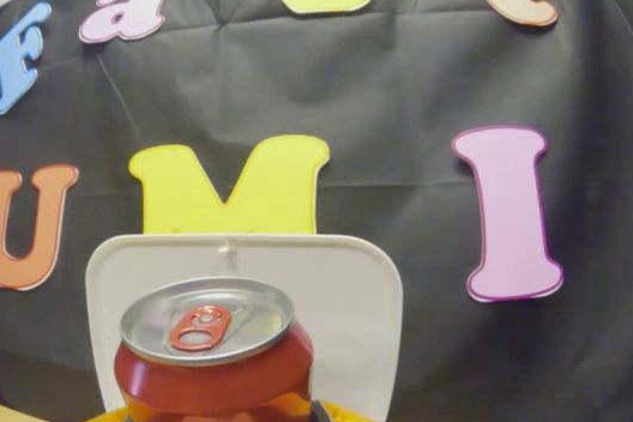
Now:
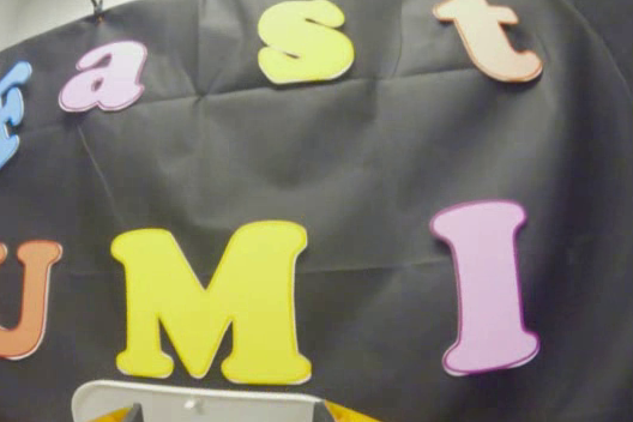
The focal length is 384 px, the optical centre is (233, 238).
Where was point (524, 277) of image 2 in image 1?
[546, 205]
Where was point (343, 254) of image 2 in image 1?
[365, 171]
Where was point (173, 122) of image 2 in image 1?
[194, 48]
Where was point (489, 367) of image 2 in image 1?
[514, 295]
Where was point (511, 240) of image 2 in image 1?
[532, 166]
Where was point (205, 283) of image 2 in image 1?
[224, 197]
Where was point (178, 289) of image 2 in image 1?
[196, 203]
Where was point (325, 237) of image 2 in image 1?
[347, 154]
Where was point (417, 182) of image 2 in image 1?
[438, 107]
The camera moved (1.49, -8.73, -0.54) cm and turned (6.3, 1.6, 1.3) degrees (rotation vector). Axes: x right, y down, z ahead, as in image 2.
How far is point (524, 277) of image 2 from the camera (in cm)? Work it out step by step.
Same point in image 1: (546, 205)
Lens distortion: too large to triangulate
Depth: about 46.4 cm
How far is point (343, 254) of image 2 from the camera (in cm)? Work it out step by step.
Same point in image 1: (365, 171)
Lens distortion: too large to triangulate
Depth: about 57.9 cm
